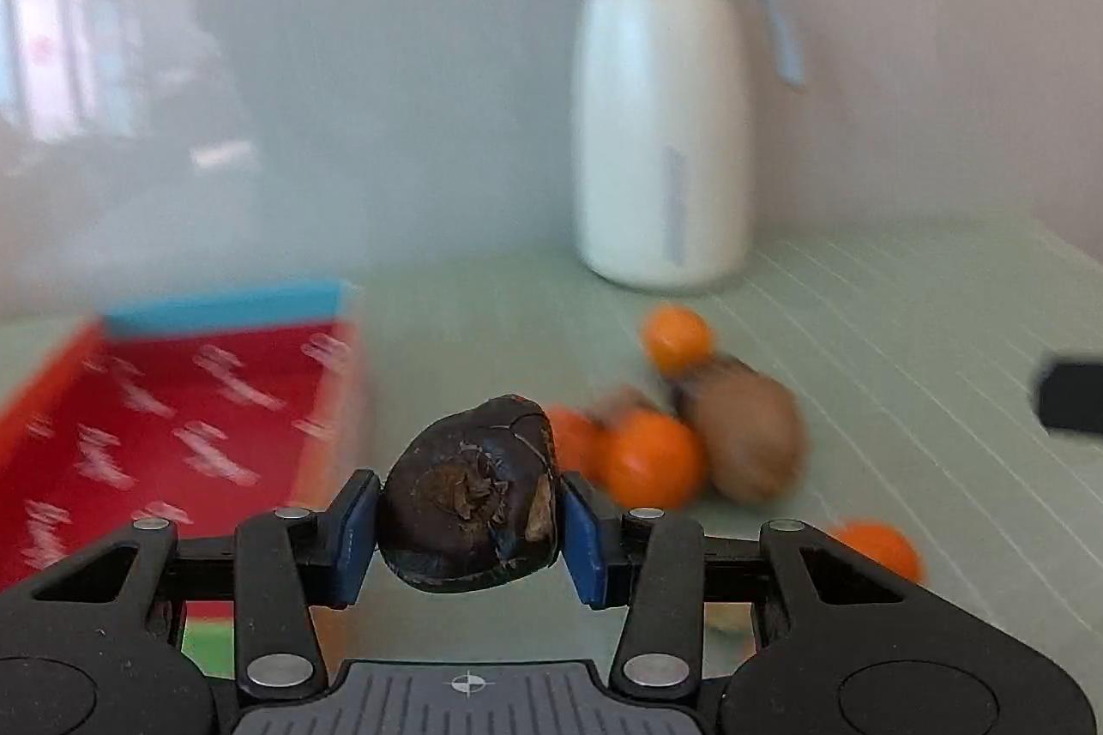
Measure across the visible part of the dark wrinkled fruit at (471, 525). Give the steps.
Actual size ≈ 3.5 cm
Endpoints: (452, 414), (483, 589)
Size in pixels = sqrt((483 - 452)^2 + (589 - 414)^2) = 178 px
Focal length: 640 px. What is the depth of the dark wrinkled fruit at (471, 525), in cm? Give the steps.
Distance from the camera = focal length * actual size / size in pixels = 640 * 3.5 / 178 = 12.6 cm
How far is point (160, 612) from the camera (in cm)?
7.4
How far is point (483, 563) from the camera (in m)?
0.11
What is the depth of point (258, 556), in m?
0.08
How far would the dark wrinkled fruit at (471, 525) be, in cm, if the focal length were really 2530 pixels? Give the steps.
Distance from the camera = focal length * actual size / size in pixels = 2530 * 3.5 / 178 = 49.7 cm
